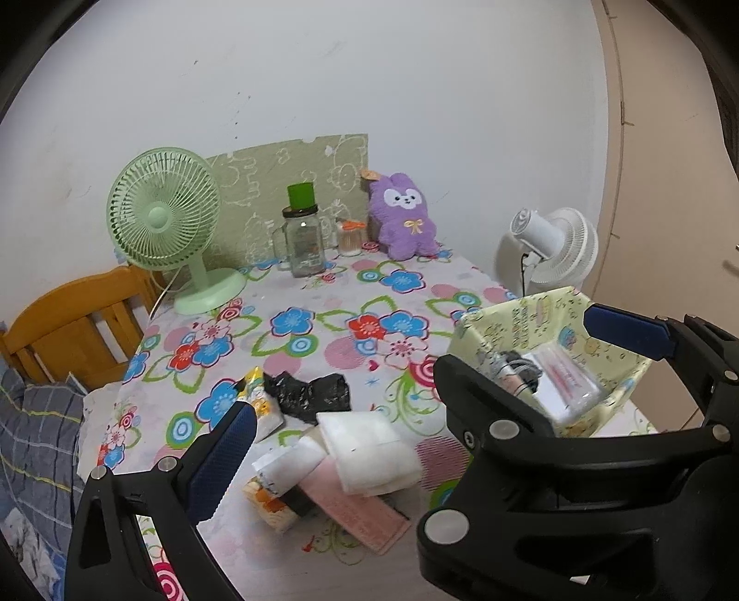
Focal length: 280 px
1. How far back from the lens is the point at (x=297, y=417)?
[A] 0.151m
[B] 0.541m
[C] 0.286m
C
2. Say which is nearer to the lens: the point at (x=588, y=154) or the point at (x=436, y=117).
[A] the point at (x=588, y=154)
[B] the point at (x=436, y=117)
B
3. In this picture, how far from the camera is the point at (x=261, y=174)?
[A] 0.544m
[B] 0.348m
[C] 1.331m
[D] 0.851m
A
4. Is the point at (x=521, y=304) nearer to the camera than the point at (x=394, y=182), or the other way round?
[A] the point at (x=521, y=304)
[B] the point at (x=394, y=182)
A
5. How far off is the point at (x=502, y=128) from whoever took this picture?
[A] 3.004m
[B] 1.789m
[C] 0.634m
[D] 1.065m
C
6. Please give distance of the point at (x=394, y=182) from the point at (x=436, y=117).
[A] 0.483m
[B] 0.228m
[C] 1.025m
B
